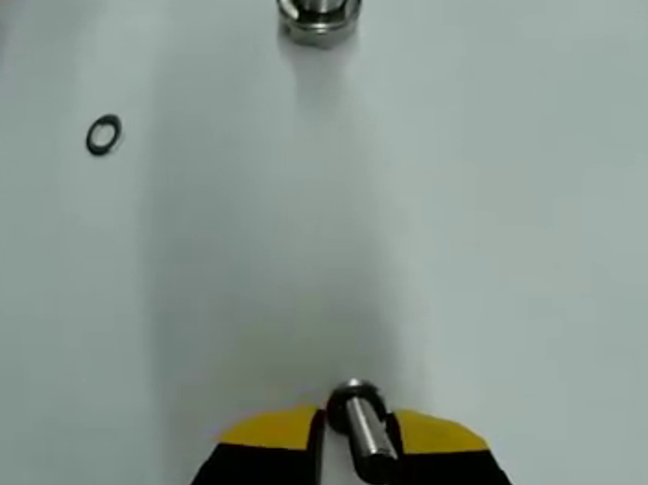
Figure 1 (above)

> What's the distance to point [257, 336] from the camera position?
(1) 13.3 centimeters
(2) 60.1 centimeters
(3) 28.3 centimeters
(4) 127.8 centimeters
1
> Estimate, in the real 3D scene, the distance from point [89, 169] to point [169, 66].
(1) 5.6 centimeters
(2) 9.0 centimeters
1
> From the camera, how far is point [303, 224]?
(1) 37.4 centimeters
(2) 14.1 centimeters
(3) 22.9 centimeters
2
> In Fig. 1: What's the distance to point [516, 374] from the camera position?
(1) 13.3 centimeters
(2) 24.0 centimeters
1
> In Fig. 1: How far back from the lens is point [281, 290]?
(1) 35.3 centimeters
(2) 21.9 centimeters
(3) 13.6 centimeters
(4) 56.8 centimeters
3
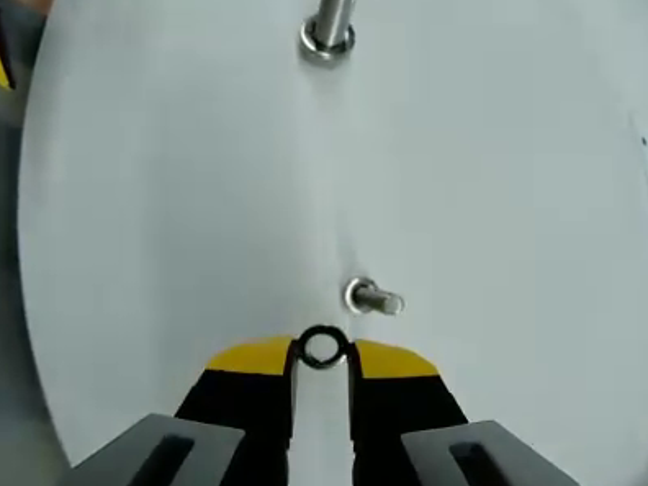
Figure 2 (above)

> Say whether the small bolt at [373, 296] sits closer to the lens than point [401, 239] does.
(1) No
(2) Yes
2
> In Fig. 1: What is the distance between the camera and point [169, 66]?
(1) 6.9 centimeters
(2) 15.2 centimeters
2
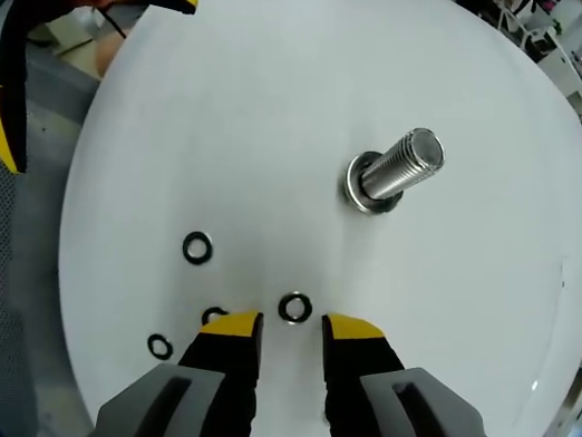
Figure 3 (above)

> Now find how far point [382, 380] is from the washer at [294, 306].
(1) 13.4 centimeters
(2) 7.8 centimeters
2
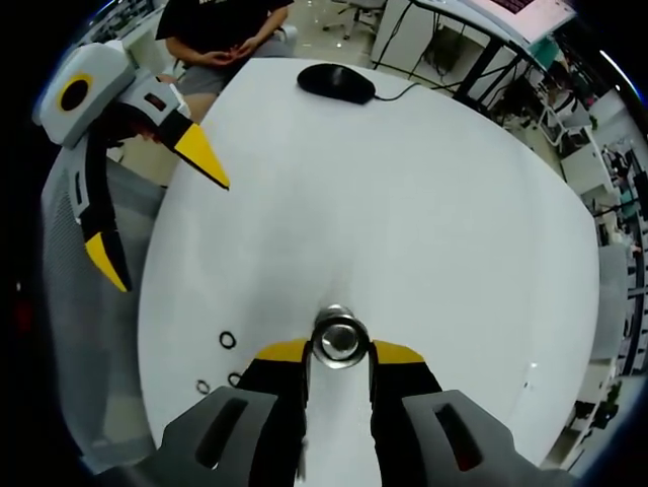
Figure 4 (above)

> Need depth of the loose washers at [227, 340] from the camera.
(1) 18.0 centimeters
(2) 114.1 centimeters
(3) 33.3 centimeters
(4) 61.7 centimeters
1
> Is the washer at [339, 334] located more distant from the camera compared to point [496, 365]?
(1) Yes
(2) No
2
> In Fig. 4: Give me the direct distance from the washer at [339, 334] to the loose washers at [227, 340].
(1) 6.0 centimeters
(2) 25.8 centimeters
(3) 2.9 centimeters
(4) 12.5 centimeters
4
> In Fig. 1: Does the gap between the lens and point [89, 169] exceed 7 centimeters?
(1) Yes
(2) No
1
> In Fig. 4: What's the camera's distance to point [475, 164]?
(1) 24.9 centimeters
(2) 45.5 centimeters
1
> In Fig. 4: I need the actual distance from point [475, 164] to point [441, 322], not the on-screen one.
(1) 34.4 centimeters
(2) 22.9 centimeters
2
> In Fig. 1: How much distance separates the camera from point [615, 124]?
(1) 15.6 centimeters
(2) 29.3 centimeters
1
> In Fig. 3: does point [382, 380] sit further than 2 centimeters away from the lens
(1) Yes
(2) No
1
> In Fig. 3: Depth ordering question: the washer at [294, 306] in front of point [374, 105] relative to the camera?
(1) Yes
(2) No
1
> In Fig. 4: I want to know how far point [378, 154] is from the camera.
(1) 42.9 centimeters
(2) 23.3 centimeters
2
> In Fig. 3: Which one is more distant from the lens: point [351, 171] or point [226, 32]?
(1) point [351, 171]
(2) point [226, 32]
2
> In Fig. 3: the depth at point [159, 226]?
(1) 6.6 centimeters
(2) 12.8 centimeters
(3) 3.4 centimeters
2
